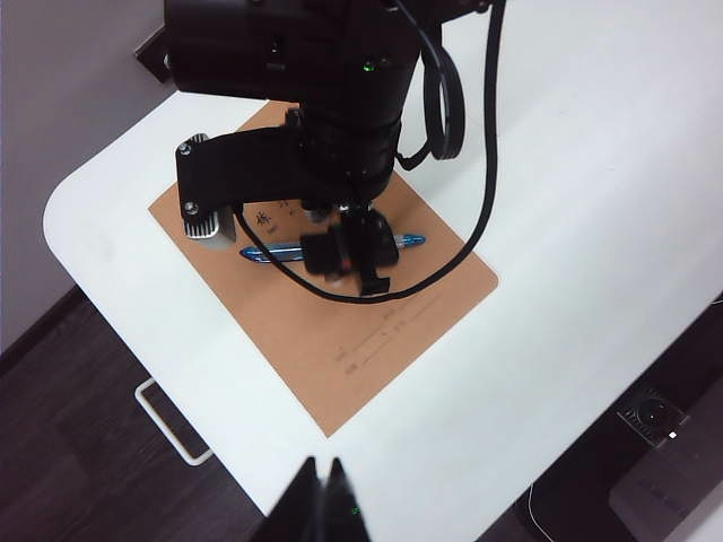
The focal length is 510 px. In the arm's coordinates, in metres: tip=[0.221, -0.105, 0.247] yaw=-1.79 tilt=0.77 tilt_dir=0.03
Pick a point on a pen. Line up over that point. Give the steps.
Pen: at (285, 251)
Where the gripper would land: (448, 419)
Gap right in the image ≈ -0.129 m
Gap up in the image ≈ 0.128 m
Image right, in the arm's axes = (cos(yaw), sin(yaw)) = (cos(-1.79), sin(-1.79)) = (-0.217, -0.976)
Image up, in the arm's axes = (-sin(yaw), cos(yaw)) = (0.976, -0.217)
Move = gap right × image right + gap up × image up = -0.129 × (-0.217, -0.976) + 0.128 × (0.976, -0.217) = (0.153, 0.098) m
New position = tip + move = (0.221, -0.105) + (0.153, 0.098) = (0.374, -0.007) m
Length of the move = √(0.153² + 0.098²) = 0.182 m
Lined up before moving (within 0.02 m)? 0.182 ≥ 0.02, so no
